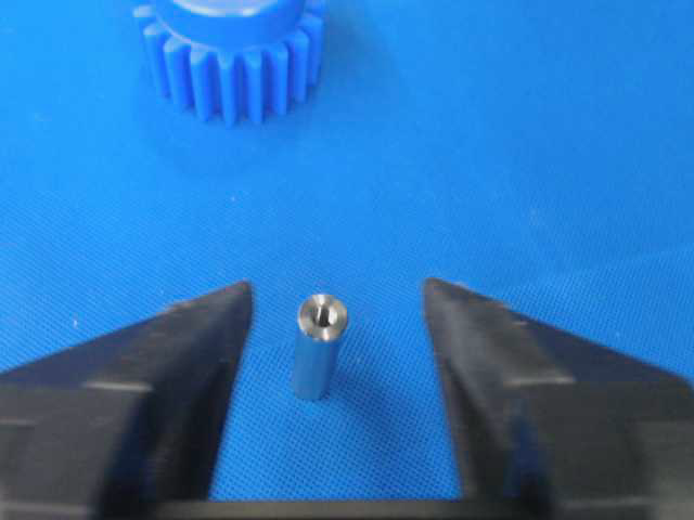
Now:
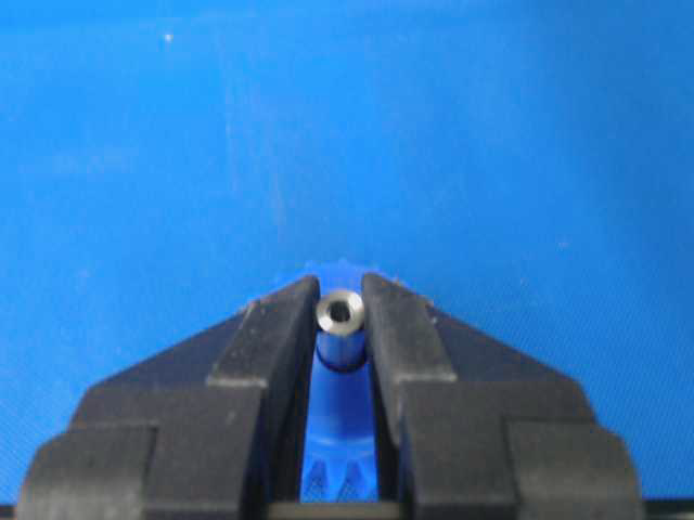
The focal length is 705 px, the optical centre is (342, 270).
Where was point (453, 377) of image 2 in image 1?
on the gripper
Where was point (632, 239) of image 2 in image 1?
out of view
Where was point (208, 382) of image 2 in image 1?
on the gripper
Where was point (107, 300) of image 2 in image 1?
out of view
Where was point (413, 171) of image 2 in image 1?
out of view
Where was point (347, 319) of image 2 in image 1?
moved
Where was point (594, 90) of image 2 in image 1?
out of view
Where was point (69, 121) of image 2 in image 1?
out of view
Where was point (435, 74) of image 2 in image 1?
out of view
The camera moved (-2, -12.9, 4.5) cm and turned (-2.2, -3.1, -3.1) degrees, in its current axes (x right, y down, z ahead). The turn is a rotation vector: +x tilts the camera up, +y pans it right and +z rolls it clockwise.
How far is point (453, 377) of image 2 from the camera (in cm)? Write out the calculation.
Same point in image 1: it moves with the camera, so can't triangulate
Depth ≈ 9.3 cm
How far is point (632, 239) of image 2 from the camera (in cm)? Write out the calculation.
Same point in image 1: out of view, so can't triangulate
Depth ≈ 24.8 cm
